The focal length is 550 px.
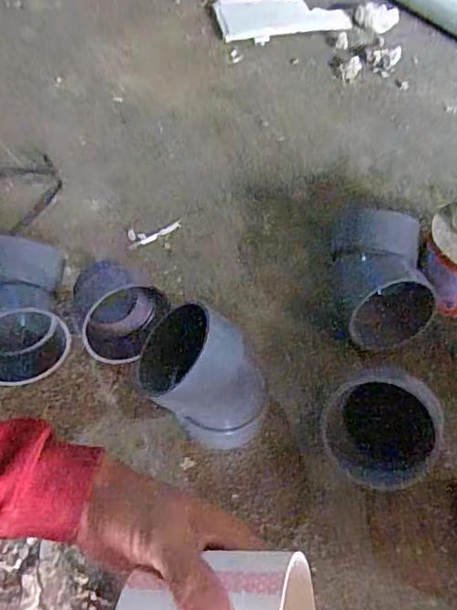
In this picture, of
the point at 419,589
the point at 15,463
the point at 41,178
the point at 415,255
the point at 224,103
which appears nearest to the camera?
the point at 15,463

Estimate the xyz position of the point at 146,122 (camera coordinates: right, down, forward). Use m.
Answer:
(-0.119, -0.264, 0.811)

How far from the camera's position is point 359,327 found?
0.591 metres

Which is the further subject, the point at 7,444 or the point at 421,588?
the point at 421,588

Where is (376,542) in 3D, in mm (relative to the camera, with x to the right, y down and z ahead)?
(140, 225, 511)

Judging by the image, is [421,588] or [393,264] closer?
[421,588]

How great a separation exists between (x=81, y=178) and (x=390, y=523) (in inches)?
22.15

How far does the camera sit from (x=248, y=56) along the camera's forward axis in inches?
36.69

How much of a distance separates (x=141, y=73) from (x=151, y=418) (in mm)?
595

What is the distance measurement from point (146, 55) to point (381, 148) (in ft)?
1.395

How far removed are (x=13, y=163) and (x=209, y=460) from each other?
48.1cm

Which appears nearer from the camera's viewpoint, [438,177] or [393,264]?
[393,264]

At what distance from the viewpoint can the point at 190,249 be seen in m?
0.693

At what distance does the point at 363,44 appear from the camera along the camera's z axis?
953 millimetres

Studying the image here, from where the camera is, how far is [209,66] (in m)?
0.889

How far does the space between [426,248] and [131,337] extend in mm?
334

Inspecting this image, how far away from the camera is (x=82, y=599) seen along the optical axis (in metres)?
0.474

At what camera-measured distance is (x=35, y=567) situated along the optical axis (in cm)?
48.1

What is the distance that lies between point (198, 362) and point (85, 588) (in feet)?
0.750

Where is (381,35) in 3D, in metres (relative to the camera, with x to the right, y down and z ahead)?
(0.260, -0.457, 0.957)

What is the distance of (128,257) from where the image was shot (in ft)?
2.248

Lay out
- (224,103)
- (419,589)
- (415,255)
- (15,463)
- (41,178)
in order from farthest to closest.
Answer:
1. (224,103)
2. (41,178)
3. (415,255)
4. (419,589)
5. (15,463)

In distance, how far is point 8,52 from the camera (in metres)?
0.878
